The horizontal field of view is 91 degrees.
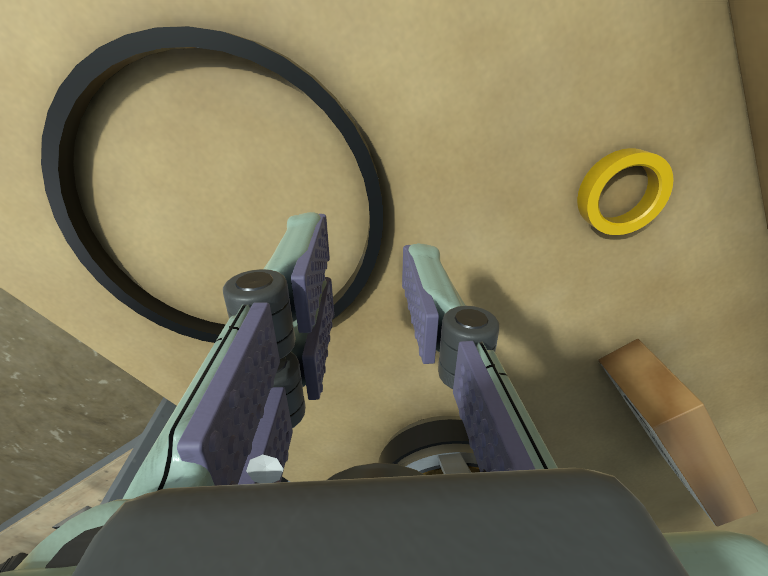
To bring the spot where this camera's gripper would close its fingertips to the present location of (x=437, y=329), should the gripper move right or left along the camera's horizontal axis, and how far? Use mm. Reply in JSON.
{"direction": "right", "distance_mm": 21}

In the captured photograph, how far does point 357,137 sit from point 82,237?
153mm

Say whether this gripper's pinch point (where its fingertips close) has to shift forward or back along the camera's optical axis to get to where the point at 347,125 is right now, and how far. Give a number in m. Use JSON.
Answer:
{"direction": "forward", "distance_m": 0.042}

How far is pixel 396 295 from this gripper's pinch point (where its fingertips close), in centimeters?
10.4

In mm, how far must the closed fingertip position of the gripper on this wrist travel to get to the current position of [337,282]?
99

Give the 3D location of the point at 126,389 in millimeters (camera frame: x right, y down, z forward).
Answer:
(-945, 373, 1390)

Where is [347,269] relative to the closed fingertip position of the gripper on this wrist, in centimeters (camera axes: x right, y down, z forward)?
(-1.6, -1.2, 9.2)

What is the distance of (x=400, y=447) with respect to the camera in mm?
281

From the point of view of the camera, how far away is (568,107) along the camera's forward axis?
186mm

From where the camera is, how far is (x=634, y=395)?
239mm

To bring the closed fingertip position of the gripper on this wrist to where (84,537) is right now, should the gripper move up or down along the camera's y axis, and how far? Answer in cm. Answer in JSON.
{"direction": "down", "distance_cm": 2.6}

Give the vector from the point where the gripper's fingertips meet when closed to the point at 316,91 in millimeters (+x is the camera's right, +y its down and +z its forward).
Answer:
(-24, -87, 34)

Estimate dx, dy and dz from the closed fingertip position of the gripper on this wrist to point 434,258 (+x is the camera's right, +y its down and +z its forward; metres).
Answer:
(0.024, -0.011, 0.001)

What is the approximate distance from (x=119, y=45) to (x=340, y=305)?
0.15 metres

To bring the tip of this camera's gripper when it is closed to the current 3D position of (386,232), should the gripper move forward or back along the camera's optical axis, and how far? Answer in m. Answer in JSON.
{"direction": "forward", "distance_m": 0.082}

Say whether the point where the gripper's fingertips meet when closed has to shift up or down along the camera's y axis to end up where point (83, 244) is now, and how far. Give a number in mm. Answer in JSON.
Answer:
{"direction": "up", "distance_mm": 23}

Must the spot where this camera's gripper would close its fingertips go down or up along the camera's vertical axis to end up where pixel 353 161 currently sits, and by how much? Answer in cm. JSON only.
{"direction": "up", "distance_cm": 6.5}

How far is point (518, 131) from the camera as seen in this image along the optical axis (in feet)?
0.62

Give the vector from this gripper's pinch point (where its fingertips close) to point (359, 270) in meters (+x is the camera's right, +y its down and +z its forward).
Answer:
(-0.008, -0.011, 0.081)
